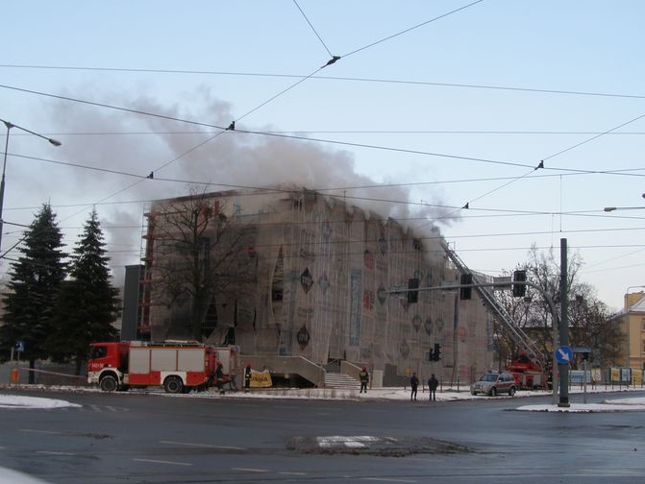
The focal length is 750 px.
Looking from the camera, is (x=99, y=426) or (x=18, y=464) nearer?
(x=18, y=464)

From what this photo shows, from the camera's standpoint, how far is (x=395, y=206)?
57.2 metres

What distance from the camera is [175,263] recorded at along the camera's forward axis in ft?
181

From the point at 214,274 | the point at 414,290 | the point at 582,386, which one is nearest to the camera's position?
the point at 414,290

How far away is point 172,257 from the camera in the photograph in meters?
57.1

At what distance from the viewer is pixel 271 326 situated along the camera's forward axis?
5481 centimetres

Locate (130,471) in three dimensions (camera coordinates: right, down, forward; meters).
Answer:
(-2.84, 3.40, 10.93)

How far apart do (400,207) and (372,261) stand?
6353mm

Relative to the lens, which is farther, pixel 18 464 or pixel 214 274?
pixel 214 274

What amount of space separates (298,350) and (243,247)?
8666mm

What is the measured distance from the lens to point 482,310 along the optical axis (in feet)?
250

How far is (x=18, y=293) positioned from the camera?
56.3m

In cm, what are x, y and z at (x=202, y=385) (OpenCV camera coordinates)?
(-698, 835, 4319)

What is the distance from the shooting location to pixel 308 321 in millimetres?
54867

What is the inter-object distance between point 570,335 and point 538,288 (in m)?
50.2

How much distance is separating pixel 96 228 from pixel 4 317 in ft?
31.6

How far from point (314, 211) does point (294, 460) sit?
4368 cm

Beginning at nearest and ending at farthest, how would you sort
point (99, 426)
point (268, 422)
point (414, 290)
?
point (99, 426) < point (268, 422) < point (414, 290)

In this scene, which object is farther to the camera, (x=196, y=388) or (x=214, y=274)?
(x=214, y=274)

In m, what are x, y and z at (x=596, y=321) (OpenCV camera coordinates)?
(28.58, 8.29, 78.99)

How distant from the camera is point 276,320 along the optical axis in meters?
54.7

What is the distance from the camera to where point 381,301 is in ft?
205

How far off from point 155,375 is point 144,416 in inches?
829
